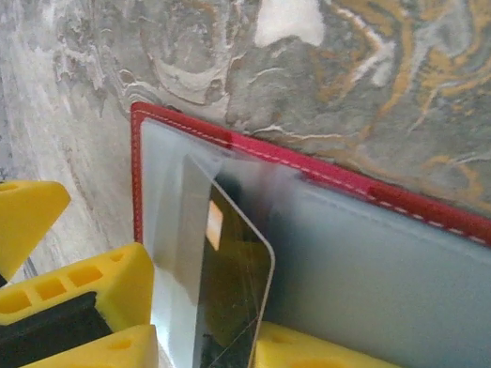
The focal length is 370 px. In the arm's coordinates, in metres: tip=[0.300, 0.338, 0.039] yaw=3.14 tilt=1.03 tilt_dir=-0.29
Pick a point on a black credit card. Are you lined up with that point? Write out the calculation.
Black credit card: at (234, 296)
Spot straight below the gripper: (226, 330)
Offset right in the image ≈ 0.003 m
Offset up in the image ≈ 0.011 m
Image right, in the arm's axes = (cos(yaw), sin(yaw)) = (cos(3.14), sin(3.14)) = (-1.000, 0.002)
Image up, in the arm's axes = (-sin(yaw), cos(yaw)) = (-0.002, -1.000)
Move = offset right · image right + offset up · image up = 0.003 · (-1.000, 0.002) + 0.011 · (-0.002, -1.000) = (-0.003, -0.011) m
New position = tip + move = (0.300, 0.338) + (-0.003, -0.011) = (0.297, 0.327) m
Length of the move = √((-0.003)² + (-0.011)²) = 0.011 m
Lined up (within 0.02 m)? 0.011 < 0.02, so yes
